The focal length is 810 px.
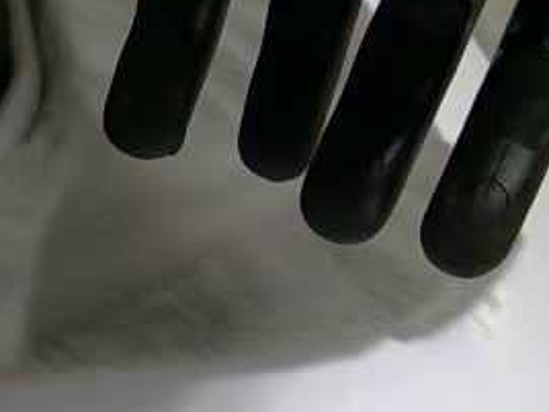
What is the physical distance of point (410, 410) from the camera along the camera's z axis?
0.277m

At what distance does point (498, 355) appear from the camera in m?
0.357

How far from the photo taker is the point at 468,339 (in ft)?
1.122

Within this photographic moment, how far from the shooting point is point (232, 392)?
8.51 inches

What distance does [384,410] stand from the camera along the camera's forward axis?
10.41 inches
